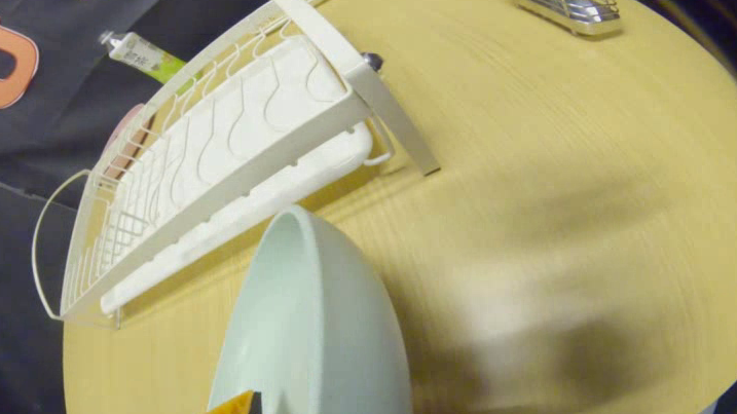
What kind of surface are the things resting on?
They are on a light, wood-grain table with a curved edge.
Given 20cm, is the surface at <533, 235> nearer the camera than that?
yes
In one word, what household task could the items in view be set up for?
Dishwashing
Which is nearer to the camera, would you say: the surface at <130, 210> or the matt wood-grain table at <558, 194>?
the matt wood-grain table at <558, 194>
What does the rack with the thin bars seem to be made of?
It seems to be made of white-coated metal wire.
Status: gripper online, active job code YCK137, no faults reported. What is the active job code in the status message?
The job code is YCK137.
